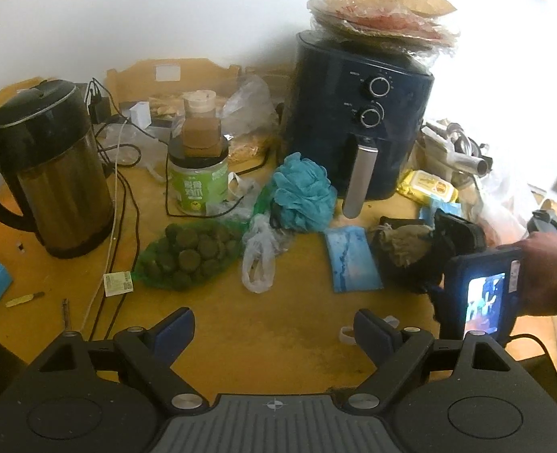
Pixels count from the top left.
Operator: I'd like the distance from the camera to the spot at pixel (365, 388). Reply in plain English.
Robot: The spot at pixel (365, 388) sits 6.0 cm from the camera.
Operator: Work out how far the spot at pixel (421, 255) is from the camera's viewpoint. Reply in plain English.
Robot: The distance between the lens and the spot at pixel (421, 255) is 34.7 cm.
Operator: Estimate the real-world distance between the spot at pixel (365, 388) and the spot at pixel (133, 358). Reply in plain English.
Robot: Measured in 3D, the distance from the spot at pixel (365, 388) to the spot at pixel (133, 358) is 5.9 cm.
